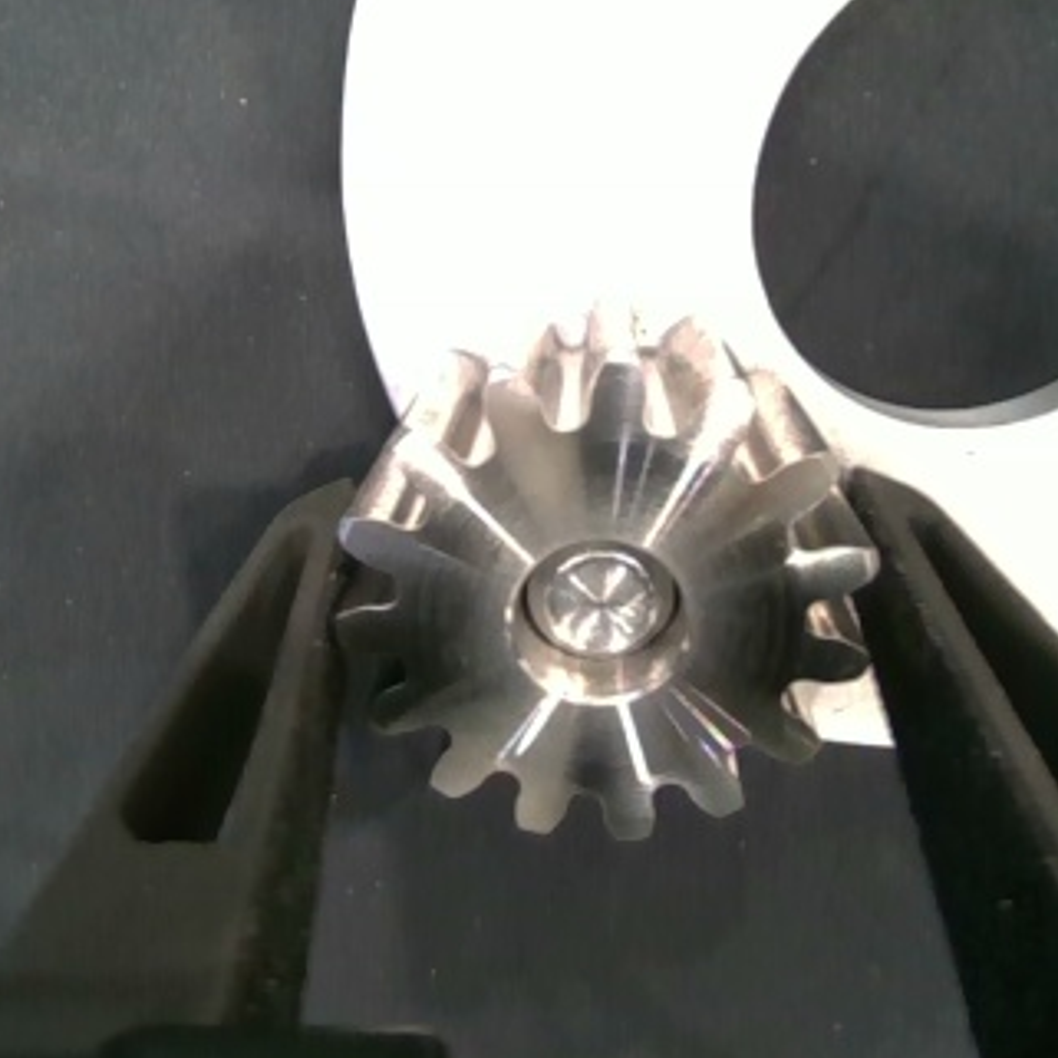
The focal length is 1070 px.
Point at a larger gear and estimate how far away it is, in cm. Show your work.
Pixel: (604, 614)
Edges: (371, 652), (848, 509)
Apparent span = √((848 - 371)² + (652 - 509)²) = 498 px
True span ≈ 4.7 cm
Distance = focal length × true span / apparent span = 1070 × 4.7 / 498 = 10.1 cm
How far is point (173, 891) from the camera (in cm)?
7.2
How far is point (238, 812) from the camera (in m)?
0.078
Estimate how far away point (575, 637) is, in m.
0.101
